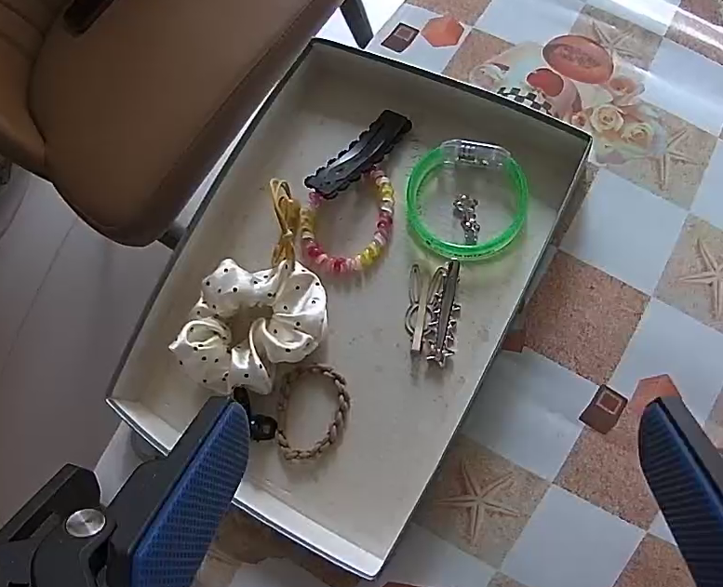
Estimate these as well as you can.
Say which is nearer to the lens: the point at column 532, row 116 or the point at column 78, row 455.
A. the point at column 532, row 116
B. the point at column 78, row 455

A

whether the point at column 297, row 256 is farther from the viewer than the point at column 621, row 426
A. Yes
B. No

A

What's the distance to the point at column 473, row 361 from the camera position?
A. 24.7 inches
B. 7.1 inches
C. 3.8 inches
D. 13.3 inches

D

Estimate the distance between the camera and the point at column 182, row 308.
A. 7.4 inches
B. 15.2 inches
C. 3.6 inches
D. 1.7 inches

B

